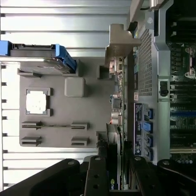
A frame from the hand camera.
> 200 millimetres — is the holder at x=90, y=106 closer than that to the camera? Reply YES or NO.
NO
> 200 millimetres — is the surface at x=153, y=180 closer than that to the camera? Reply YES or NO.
YES
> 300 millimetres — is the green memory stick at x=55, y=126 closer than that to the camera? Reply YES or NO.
NO
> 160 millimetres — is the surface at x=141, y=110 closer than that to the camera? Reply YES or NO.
NO
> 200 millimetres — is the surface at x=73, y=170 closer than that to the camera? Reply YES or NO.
YES
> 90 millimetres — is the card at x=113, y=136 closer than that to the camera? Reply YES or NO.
NO
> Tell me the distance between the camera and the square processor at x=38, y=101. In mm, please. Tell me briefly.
Looks like 363 millimetres.
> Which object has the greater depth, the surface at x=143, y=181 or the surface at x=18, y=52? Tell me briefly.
The surface at x=18, y=52, by depth.
